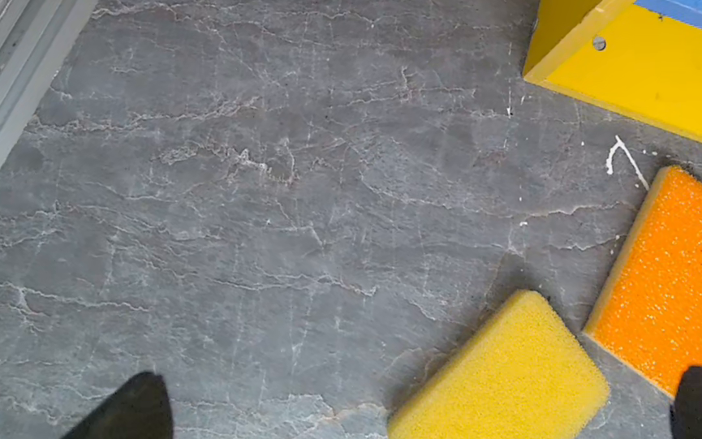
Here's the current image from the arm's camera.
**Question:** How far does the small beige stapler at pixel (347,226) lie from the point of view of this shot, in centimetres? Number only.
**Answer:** not visible

